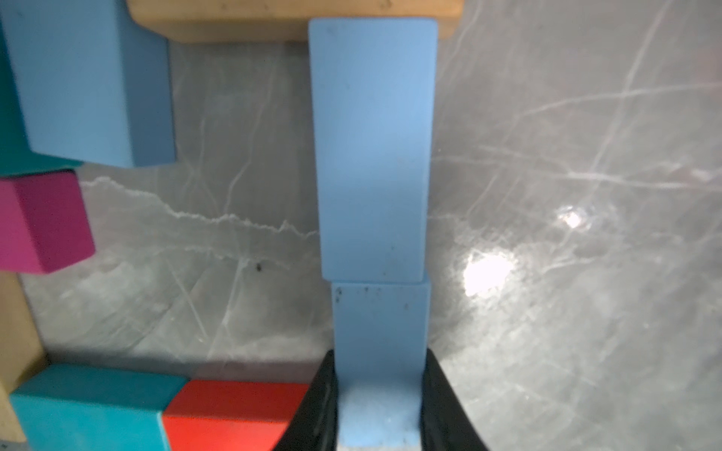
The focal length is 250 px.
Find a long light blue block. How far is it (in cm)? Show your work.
Location: (379, 312)
Endpoints: (335, 365), (425, 361)
Apparent size = √((425 − 335)² + (365 − 361)²) = 90 px
Real size ≈ 2.8 cm
Depth = focal length × real size ÷ apparent size = 250 × 2.8 ÷ 90 = 7.8 cm
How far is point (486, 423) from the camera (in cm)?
10.1
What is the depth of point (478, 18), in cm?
6.5
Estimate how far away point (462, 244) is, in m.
0.081
